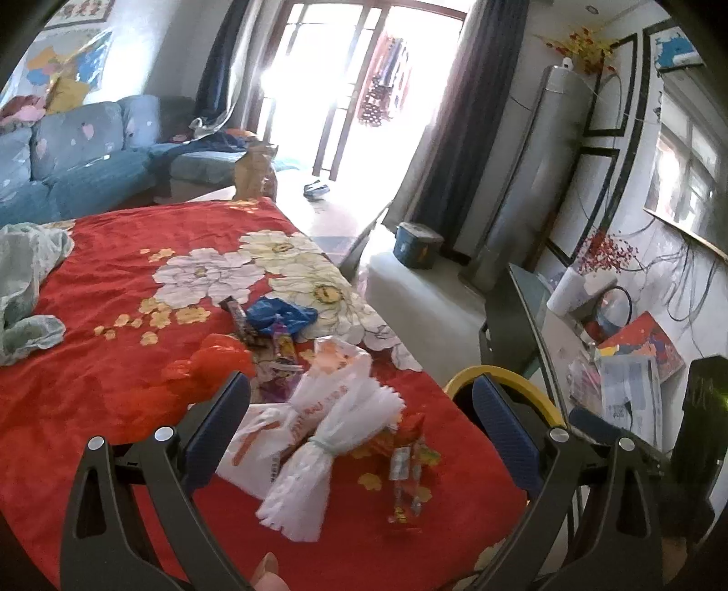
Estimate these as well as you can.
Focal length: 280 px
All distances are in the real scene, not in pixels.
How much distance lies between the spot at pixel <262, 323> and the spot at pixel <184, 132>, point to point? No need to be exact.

2.9 m

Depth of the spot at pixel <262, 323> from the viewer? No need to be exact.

Roughly 0.3 m from the viewpoint.

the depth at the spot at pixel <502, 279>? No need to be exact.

About 1.3 m.

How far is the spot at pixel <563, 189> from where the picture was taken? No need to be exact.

Somewhere near 1.5 m.

